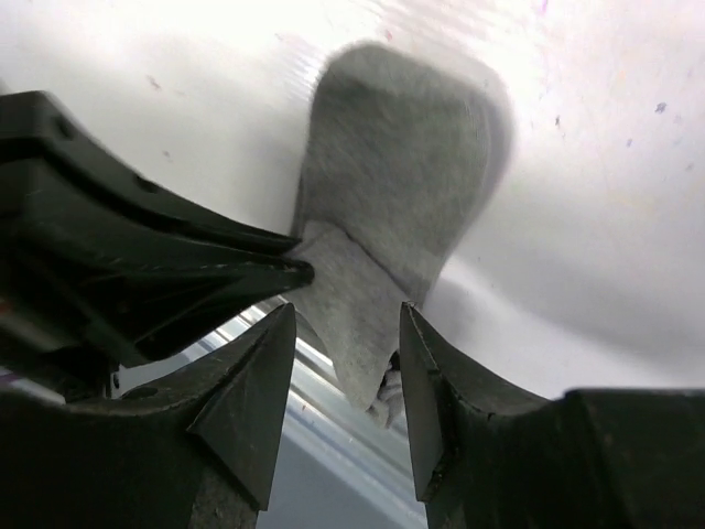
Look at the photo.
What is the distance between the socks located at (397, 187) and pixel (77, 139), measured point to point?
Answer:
12.1 centimeters
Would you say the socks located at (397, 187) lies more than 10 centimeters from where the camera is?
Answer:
Yes
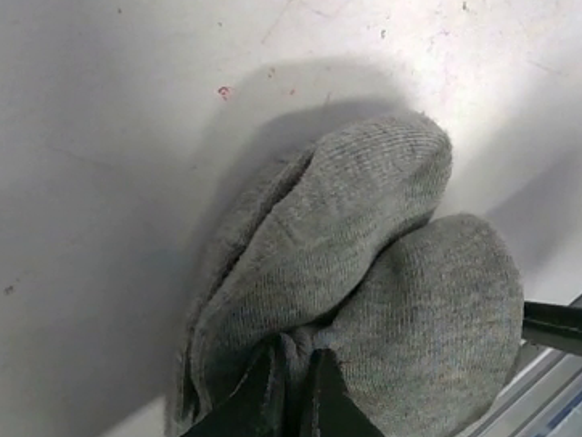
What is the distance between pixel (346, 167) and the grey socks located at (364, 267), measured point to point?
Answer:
2.8 centimeters
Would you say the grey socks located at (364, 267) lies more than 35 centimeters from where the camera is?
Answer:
No
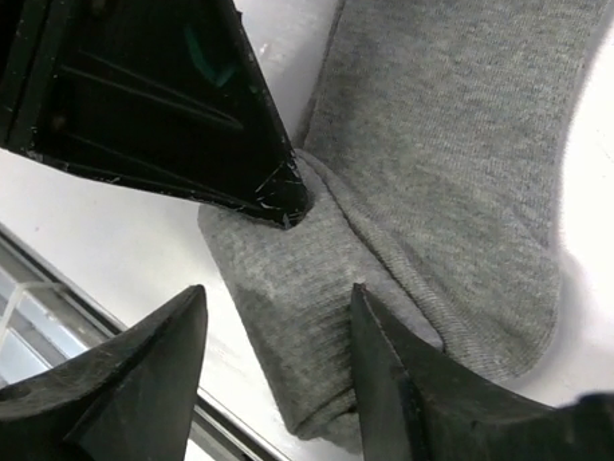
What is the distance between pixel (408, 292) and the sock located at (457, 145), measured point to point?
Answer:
4.7 centimeters
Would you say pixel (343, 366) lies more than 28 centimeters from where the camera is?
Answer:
No
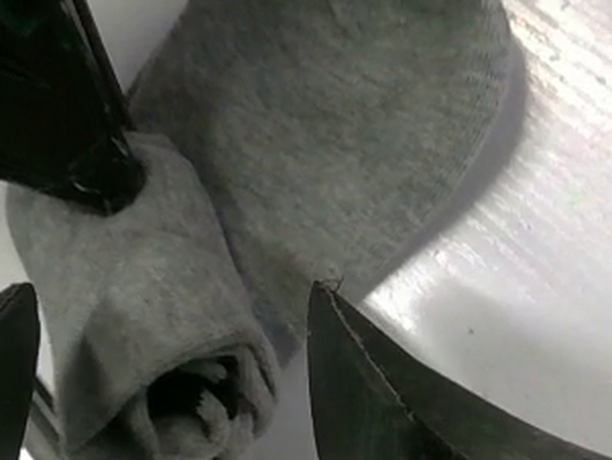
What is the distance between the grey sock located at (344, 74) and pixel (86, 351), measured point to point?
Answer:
8.3 centimeters
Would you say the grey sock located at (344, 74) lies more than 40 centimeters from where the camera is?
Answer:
No
